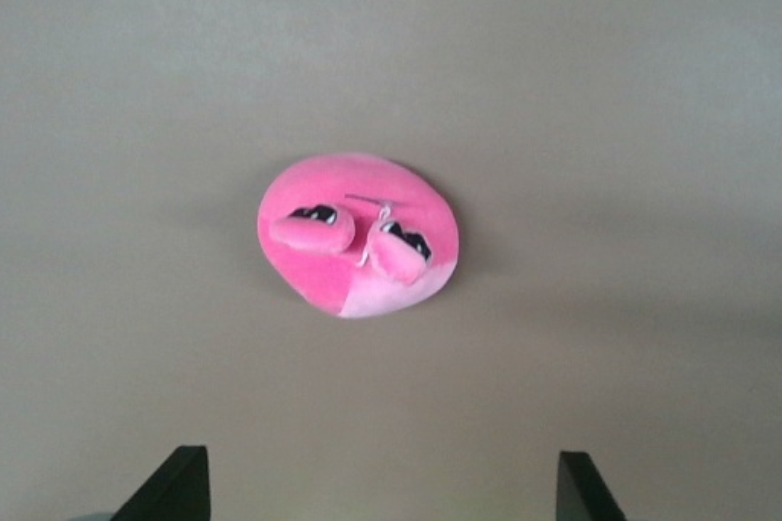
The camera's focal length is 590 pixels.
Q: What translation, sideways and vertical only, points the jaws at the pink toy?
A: Left 4.1 cm and up 6.1 cm.
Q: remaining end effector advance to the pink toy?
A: Around 31.5 cm.
